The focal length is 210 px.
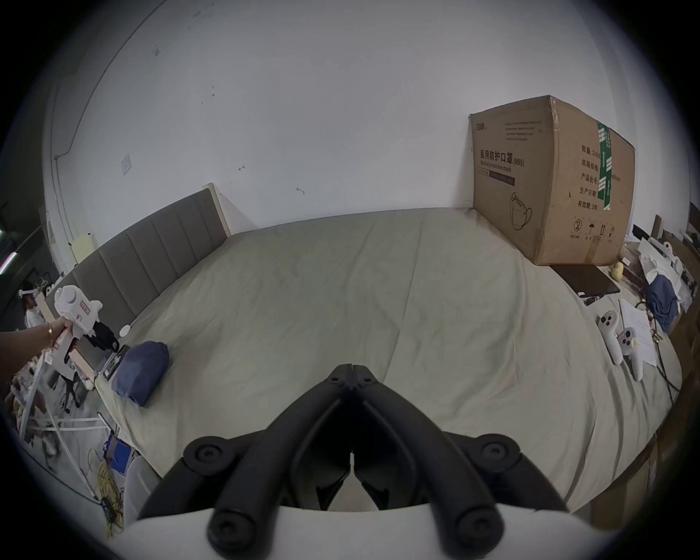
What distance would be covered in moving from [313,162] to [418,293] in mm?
868

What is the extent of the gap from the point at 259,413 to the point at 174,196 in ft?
5.519

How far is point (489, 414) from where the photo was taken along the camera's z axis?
0.669 ft

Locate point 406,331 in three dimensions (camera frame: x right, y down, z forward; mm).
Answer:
(103, 93, 361)

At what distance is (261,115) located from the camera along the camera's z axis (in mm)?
801

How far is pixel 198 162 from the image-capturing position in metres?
0.965

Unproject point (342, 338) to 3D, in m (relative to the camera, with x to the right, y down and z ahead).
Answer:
(-0.013, 0.108, 0.374)

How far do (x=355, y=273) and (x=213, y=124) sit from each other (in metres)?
1.261

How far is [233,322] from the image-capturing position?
0.458 m

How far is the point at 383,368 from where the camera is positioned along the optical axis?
307 mm

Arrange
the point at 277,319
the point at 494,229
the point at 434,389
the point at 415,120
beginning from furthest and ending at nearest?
the point at 415,120, the point at 494,229, the point at 277,319, the point at 434,389

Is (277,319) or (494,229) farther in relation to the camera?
(494,229)

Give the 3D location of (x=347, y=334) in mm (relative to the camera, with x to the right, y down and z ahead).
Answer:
(-4, 102, 380)

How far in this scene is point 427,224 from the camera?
2.531ft

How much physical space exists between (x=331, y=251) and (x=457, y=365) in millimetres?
527

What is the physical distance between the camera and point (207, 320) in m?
0.481

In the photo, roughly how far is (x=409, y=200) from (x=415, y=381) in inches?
36.27

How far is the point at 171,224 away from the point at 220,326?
0.761 meters

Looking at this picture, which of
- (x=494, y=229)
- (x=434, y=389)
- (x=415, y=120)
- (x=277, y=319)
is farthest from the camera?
(x=415, y=120)

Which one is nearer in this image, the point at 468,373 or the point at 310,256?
the point at 468,373

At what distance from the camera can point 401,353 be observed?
0.324m

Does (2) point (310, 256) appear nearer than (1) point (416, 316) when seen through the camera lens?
No

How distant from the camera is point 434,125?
743 mm
